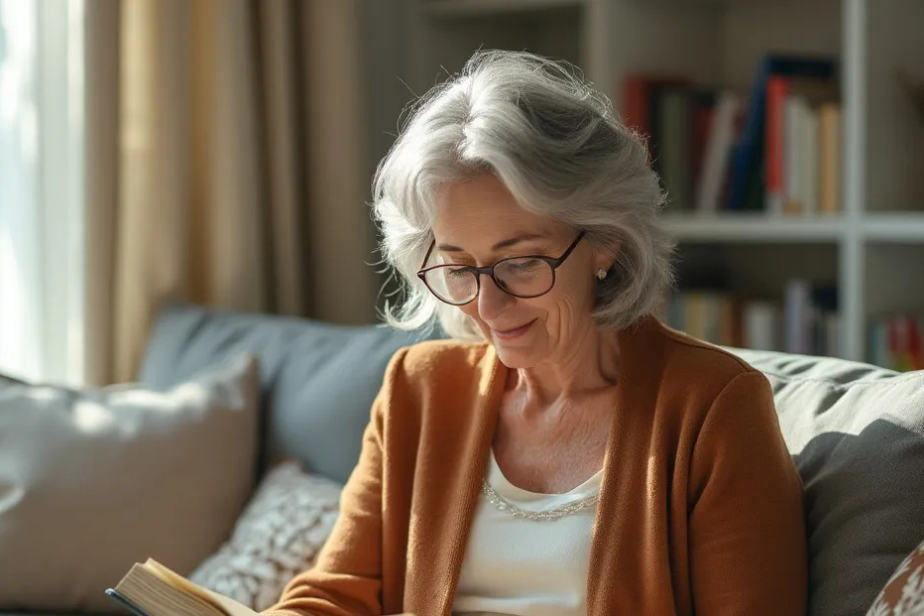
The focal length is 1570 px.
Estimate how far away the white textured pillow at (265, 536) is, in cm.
234.6
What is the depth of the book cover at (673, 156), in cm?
334.8
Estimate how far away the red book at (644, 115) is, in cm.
331.1
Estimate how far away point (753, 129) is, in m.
3.230
